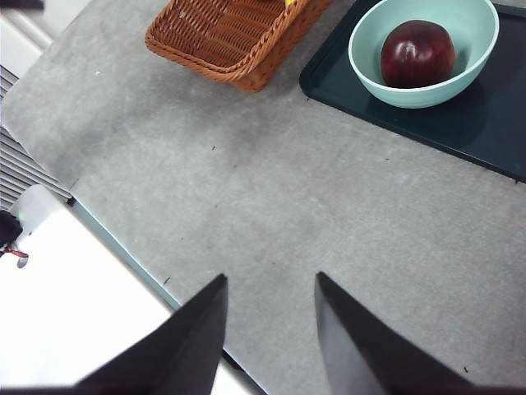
What translation, in centimeters, carries the fingertip point onto the plum? Express it along the camera axes: x forward, y left, z up.
=> (19.3, -12.4, 15.0)
